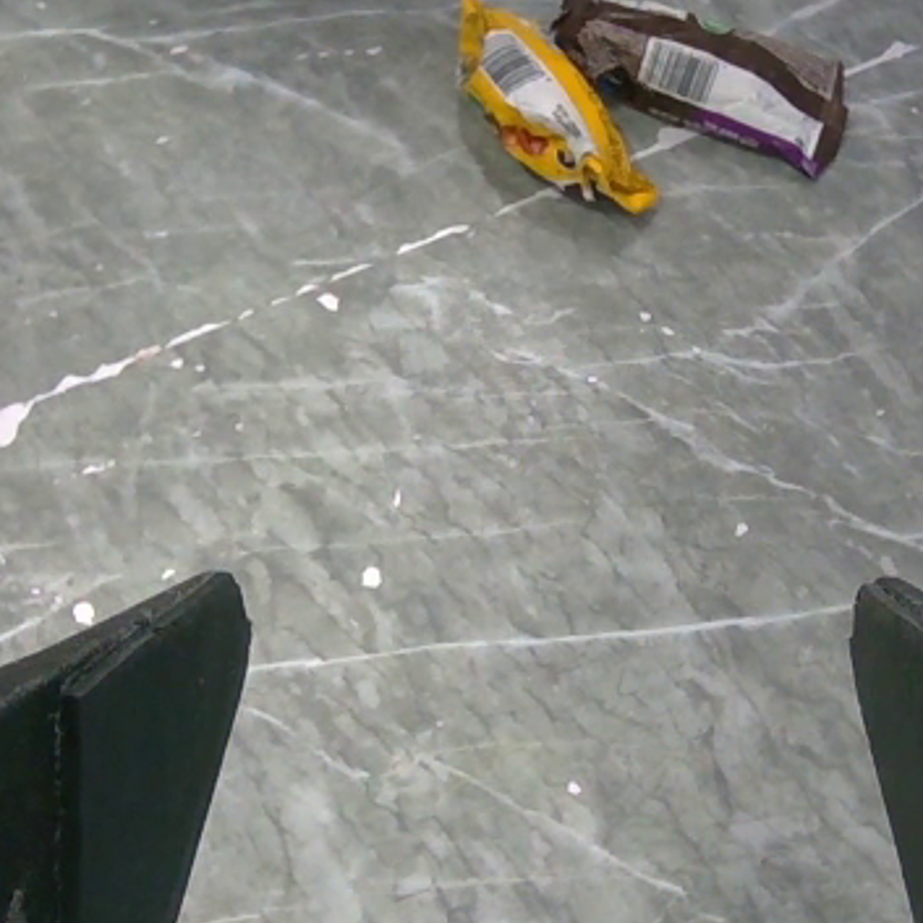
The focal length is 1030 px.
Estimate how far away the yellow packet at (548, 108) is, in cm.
40.4
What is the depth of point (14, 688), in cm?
9.5
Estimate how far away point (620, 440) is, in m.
0.380
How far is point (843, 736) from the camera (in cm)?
34.4
